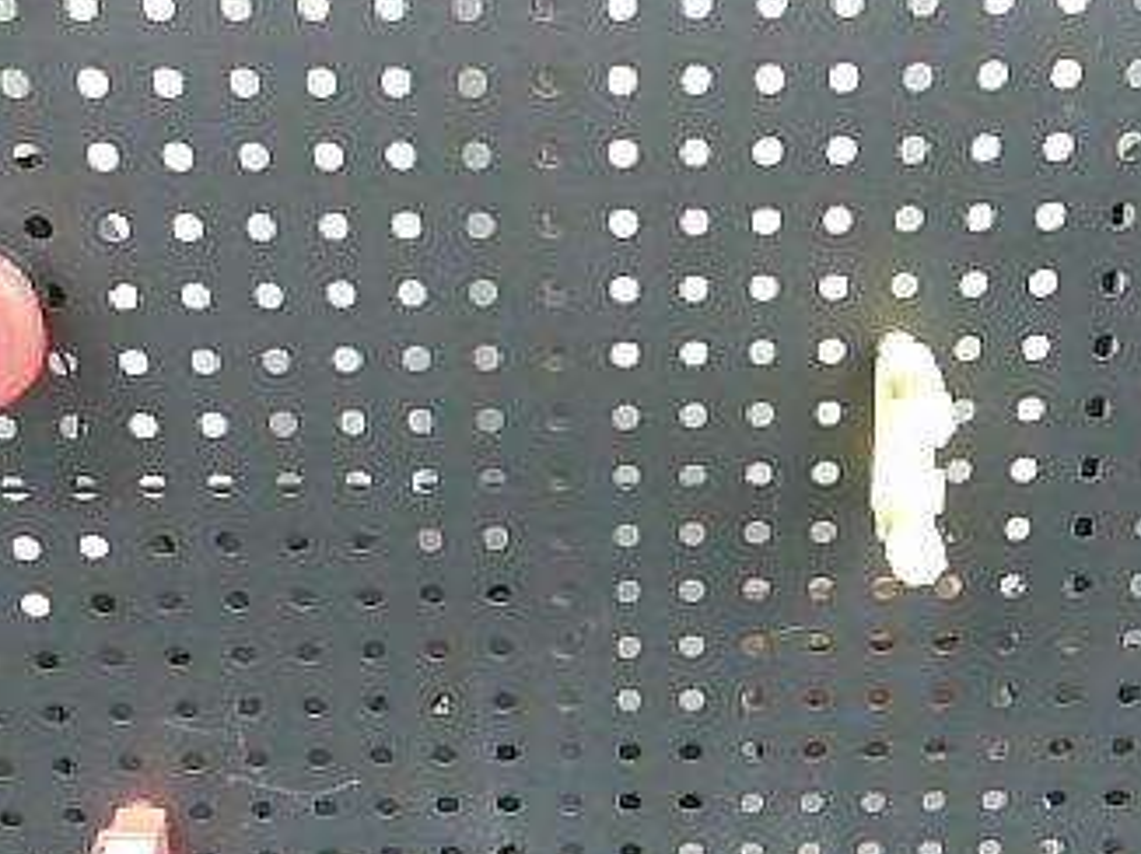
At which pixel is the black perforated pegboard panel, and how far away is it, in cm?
(355, 474), 40.4 cm
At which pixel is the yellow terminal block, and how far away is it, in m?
(908, 484), 0.367 m
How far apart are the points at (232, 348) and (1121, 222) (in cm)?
20.1
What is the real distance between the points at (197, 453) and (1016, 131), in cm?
19.8
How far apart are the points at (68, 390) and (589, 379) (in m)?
0.119
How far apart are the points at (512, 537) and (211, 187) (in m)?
0.107
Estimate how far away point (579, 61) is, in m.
0.364
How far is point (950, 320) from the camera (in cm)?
39.1
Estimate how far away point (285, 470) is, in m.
0.401
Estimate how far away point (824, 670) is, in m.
0.432
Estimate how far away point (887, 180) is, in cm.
37.6
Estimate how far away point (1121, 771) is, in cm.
44.7
